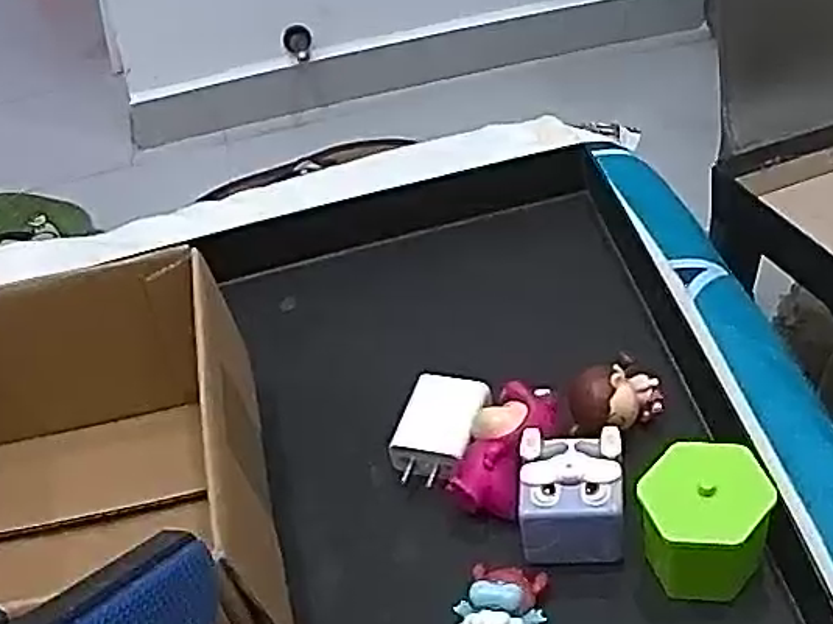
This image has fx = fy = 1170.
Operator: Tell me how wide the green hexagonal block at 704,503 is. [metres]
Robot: approx. 0.051 m
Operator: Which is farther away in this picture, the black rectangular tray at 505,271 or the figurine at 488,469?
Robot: the black rectangular tray
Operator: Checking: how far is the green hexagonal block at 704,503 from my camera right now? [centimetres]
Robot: approx. 46.5 cm
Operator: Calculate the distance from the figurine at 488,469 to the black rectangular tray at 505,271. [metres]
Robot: approx. 0.163 m
